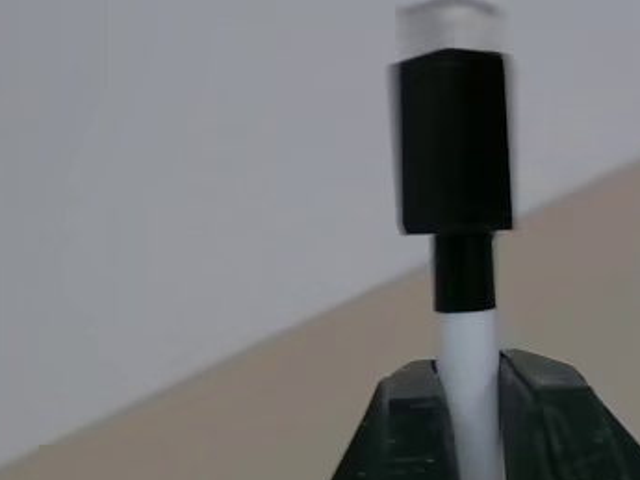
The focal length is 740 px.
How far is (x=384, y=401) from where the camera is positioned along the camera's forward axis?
0.083 meters

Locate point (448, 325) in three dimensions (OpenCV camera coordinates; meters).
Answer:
(0.016, 0.011, 0.093)

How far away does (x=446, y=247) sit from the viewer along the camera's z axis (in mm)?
94

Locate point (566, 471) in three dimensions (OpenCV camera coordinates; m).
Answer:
(0.023, 0.022, 0.065)

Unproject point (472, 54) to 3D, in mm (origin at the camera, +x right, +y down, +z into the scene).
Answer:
(20, -24, 94)

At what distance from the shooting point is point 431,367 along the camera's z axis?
0.094m

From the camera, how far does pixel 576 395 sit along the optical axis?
77 mm

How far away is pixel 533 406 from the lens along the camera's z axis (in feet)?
0.249

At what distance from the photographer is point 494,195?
0.308 ft

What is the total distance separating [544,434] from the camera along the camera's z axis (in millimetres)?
71

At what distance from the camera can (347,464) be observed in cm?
7.2

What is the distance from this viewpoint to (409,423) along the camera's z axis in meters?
0.077
